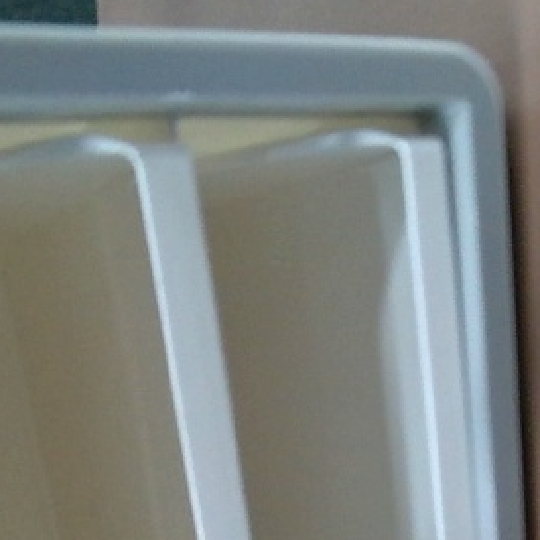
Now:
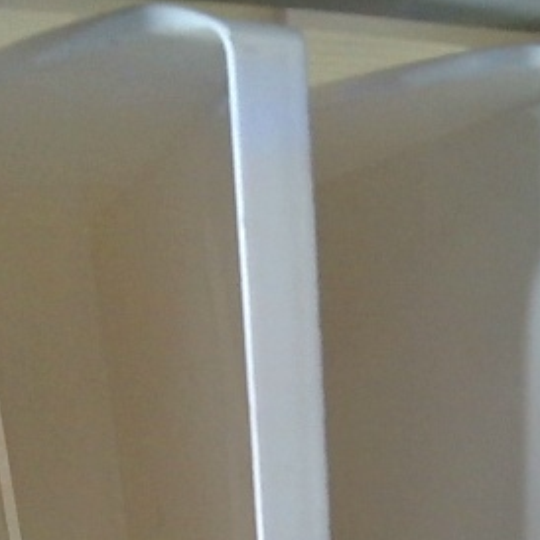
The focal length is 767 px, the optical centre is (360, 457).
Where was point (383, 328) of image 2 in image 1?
[277, 333]
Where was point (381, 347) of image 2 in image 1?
[276, 349]
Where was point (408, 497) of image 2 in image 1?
[310, 470]
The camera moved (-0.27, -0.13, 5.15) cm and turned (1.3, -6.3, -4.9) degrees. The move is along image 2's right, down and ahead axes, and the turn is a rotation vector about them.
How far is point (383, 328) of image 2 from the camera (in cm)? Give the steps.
Same point in image 1: (277, 333)
Lens distortion: small
Corrected for the turn = (277, 333) rotated by (-1.3, 6.3, 4.9) degrees = (372, 348)
Parallax in y = 348 - 328 = 20 px
Pixels from centre = 348 - 457 = -109 px
Depth = (focal length × move down - pixels from centre × move ahead) / parallax = (767 × (-0.13) - (-109) × 5.15) / 20 = (-99.71 - (-561.35)) / 20 = 461.64 / 20 = 23.1 cm
